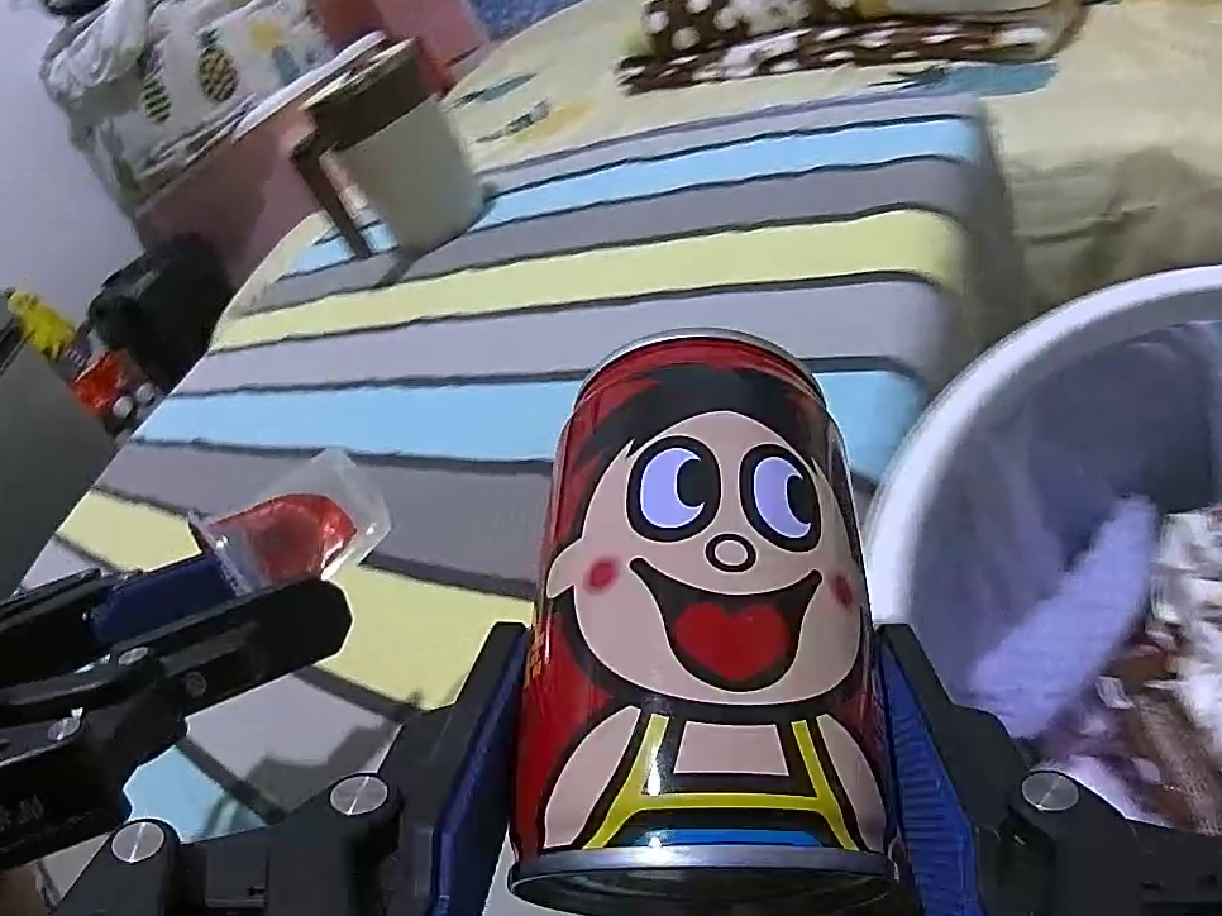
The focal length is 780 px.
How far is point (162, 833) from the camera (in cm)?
6.3
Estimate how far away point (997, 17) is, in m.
0.588
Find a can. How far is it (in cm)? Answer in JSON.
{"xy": [701, 739], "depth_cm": 8.4}
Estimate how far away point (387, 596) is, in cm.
26.3
